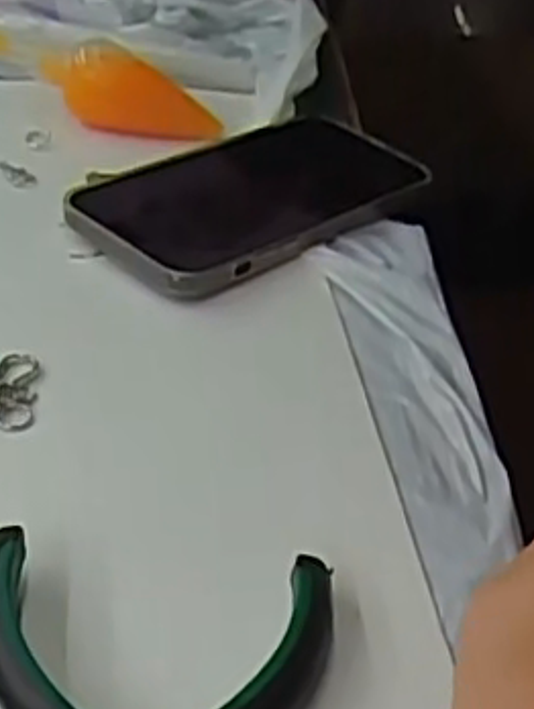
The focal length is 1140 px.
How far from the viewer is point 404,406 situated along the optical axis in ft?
1.32

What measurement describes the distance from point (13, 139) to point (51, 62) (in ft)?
0.15

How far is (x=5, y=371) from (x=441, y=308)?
0.17 metres

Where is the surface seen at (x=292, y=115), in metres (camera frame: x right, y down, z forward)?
(0.012, -0.113, 0.579)

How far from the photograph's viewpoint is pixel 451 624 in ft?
1.07

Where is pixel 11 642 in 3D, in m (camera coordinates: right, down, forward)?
(-0.066, 0.073, 0.282)

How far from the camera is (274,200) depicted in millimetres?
498

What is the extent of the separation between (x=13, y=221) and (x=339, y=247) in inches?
5.38

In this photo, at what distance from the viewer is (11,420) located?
0.38 meters

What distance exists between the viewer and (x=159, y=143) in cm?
54.9

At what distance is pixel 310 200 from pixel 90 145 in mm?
108

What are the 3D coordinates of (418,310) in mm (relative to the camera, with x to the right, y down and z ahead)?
(59, -16, 449)

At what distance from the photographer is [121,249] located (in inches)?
17.96

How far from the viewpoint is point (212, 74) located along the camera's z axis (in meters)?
0.61

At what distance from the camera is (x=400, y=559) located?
344mm

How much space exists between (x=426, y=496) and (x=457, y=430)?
0.124 ft

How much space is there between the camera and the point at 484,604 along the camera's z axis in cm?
17.9
